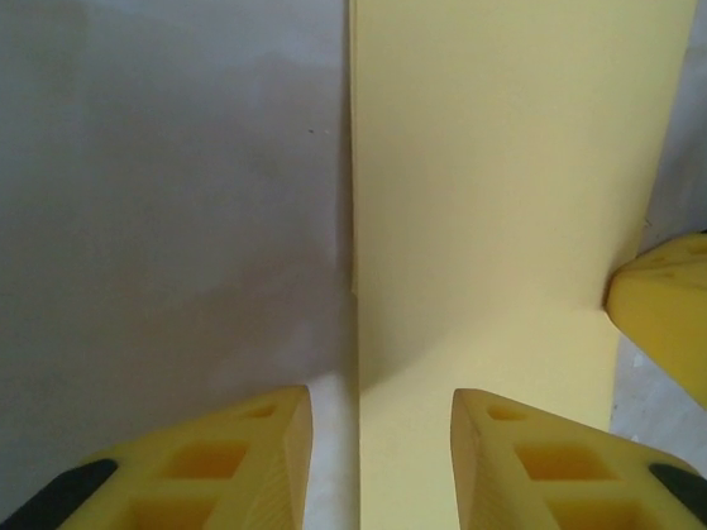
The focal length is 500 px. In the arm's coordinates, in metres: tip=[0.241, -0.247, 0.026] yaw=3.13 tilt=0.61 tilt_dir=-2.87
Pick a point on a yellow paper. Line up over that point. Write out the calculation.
Yellow paper: at (519, 46)
Spot straight below the gripper: (346, 379)
Gap right in the picture ≈ 0.041 m
Gap up in the picture ≈ 0.067 m
Picture right, in the arm's axes = (cos(yaw), sin(yaw)) = (cos(3.13), sin(3.13)) = (-1.000, 0.012)
Picture up, in the arm's axes = (-sin(yaw), cos(yaw)) = (-0.012, -1.000)
Move = gap right * picture right + gap up * picture up = 0.041 * (-1.000, 0.012) + 0.067 * (-0.012, -1.000) = (-0.042, -0.067) m
New position = tip + move = (0.241, -0.247) + (-0.042, -0.067) = (0.199, -0.314) m
Distance to move = sqrt((-0.042)^2 + (-0.067)^2) = 0.079 m
Lined up already (within 0.02 m)? 0.079 >= 0.02, so no
